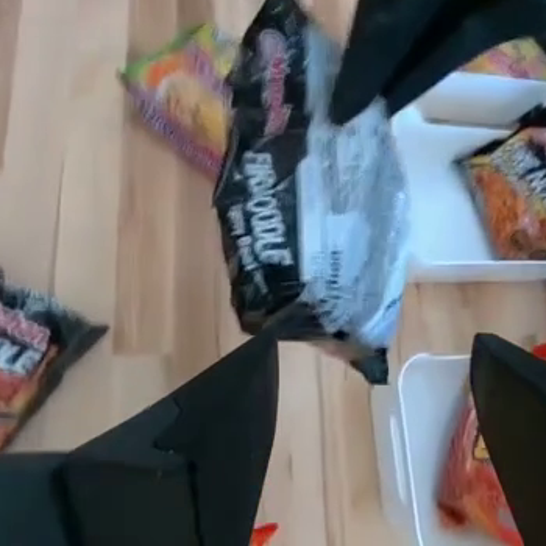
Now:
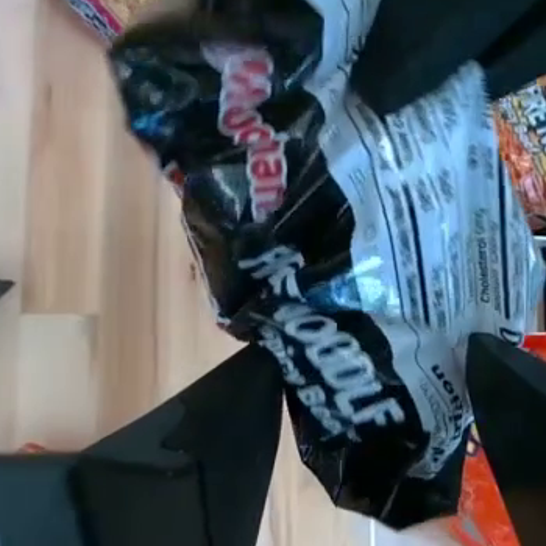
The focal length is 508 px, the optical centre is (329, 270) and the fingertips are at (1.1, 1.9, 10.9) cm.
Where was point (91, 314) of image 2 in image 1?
[166, 354]
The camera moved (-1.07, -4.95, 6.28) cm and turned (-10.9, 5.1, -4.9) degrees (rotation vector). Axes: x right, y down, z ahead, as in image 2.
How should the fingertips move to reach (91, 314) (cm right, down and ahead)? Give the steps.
Same point in image 1: (166, 354)
Lens distortion: small
With the camera's turn undone = (166, 354) rotated by (10.9, -5.1, 4.9) degrees = (114, 241)
Disparity in y = 241 - 314 = -73 px
Pixels from centre = 241 - 270 = -29 px
Depth = (focal length * move down - pixels from centre * move ahead) / disparity = (508 * (-4.95) - (-29) * 6.28) / (-73) = (-2514.6 - (-182.12)) / (-73) = -2332.48 / (-73) = 32.0 cm
Right of the camera ~ -15.1 cm
Down from the camera ~ 2.8 cm
From the fingertips = (right, down, depth) - fingertips = (-15.1, 2.8, 32.0) - (1.1, 1.9, 10.9) = (-16.2, 0.9, 21.1) cm
Between the fingers? no
